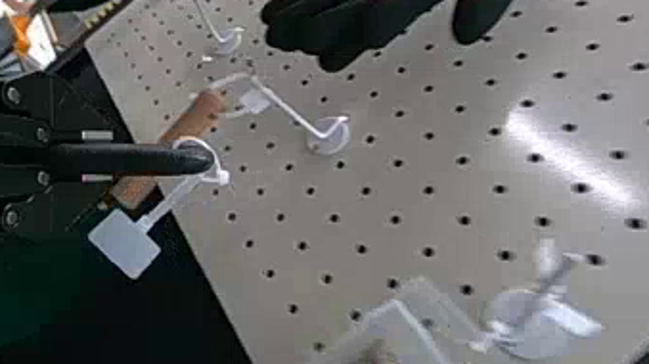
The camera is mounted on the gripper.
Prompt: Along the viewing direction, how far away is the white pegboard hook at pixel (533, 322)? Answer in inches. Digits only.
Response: 8.3

